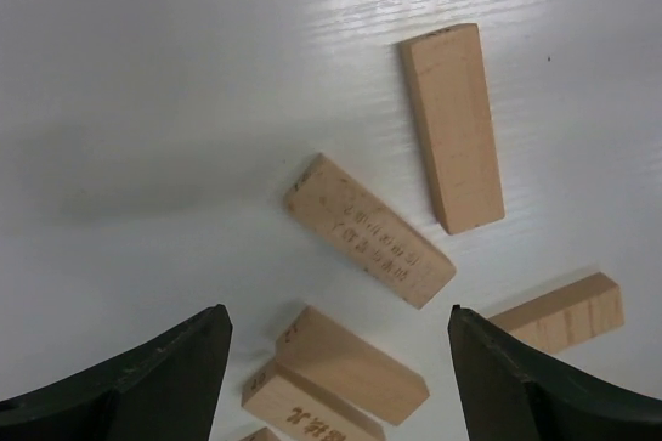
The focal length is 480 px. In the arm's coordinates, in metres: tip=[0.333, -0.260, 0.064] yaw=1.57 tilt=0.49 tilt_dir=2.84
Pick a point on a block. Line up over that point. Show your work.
Block: pixel (443, 58)
Spot straight below the gripper: (319, 247)
Offset right in the image ≈ 0.044 m
Offset up in the image ≈ 0.074 m
Image right, in the arm's axes = (cos(yaw), sin(yaw)) = (cos(1.57), sin(1.57)) = (0.001, 1.000)
Image up, in the arm's axes = (-sin(yaw), cos(yaw)) = (-1.000, 0.001)
Move = offset right · image right + offset up · image up = 0.044 · (0.001, 1.000) + 0.074 · (-1.000, 0.001) = (-0.074, 0.044) m
New position = tip + move = (0.333, -0.260) + (-0.074, 0.044) = (0.259, -0.216) m
Distance to move = √((-0.074)² + 0.044²) = 0.086 m
Lined up before moving (within 0.02 m)? 0.086 ≥ 0.02, so no
